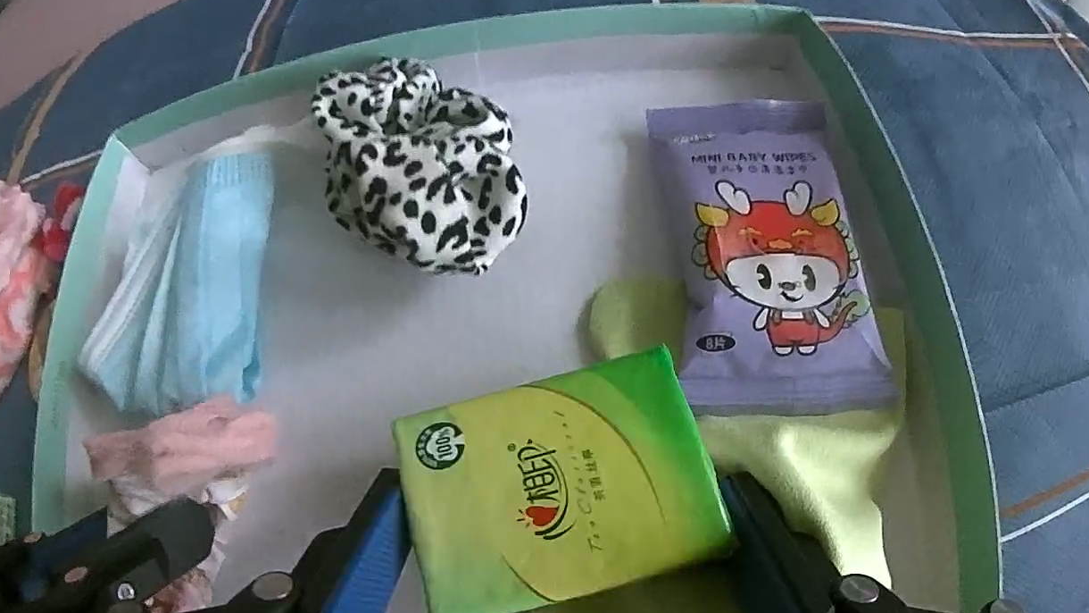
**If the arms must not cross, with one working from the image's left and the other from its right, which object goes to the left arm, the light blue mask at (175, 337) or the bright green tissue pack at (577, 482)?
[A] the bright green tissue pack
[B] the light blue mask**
B

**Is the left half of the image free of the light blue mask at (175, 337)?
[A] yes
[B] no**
B

